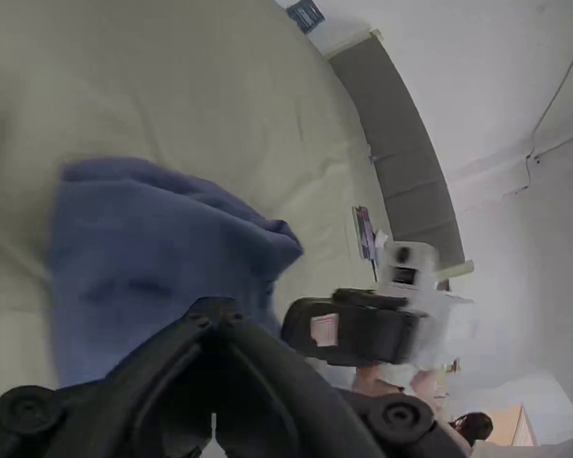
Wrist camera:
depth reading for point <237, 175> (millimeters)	281
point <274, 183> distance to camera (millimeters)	354
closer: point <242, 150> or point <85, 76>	point <85, 76>
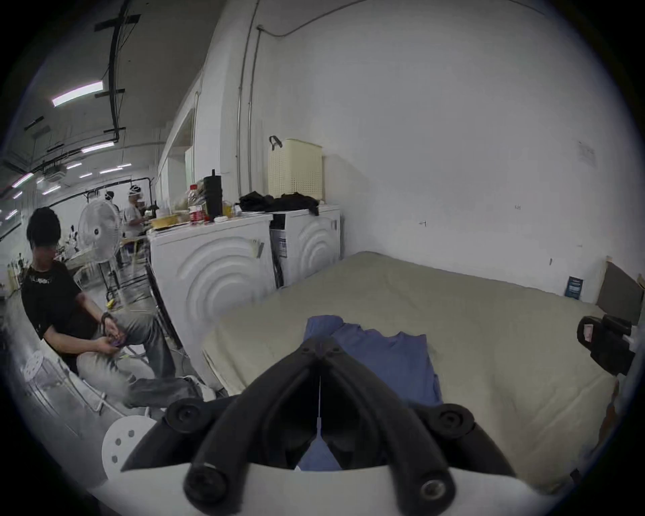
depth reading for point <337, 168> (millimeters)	1444
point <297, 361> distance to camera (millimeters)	83
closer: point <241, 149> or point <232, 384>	point <232, 384>
